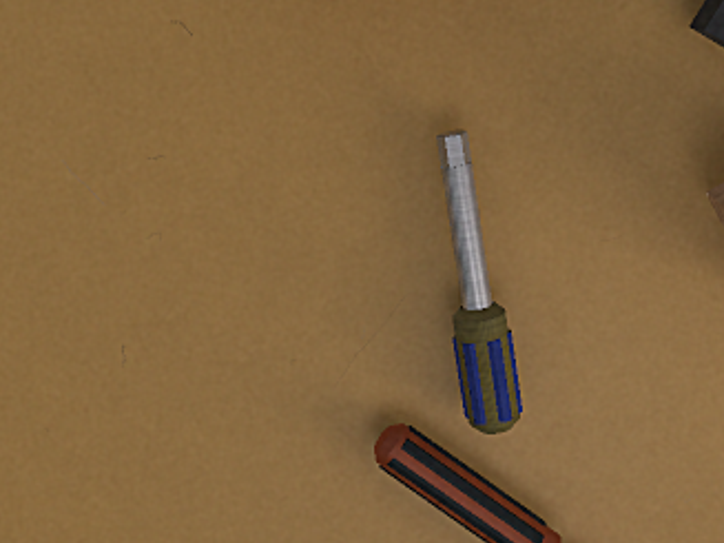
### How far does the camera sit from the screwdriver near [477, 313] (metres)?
That's 0.382 m.

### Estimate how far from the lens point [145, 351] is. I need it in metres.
The depth is 0.402 m.

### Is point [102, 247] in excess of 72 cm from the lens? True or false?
false

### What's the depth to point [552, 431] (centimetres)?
Roughly 40.8 cm from the viewpoint.

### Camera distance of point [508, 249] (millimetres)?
Approximately 393 mm.

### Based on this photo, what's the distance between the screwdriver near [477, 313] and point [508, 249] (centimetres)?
It comes to 2.6 cm.

